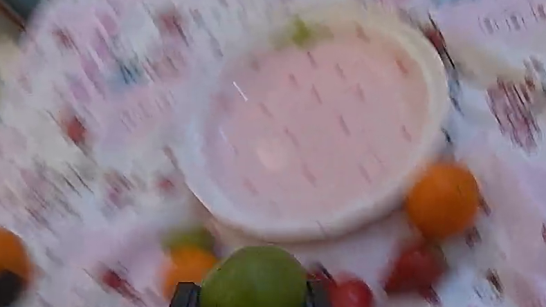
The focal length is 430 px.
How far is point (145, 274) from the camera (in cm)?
29.8
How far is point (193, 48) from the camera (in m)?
0.38
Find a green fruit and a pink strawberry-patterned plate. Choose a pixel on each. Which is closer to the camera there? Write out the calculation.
Green fruit: at (254, 295), depth ≈ 10.8 cm
Pink strawberry-patterned plate: at (311, 136), depth ≈ 30.6 cm
Depths: 10.8 < 30.6
Closer to the camera: green fruit
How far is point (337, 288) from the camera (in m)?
0.22
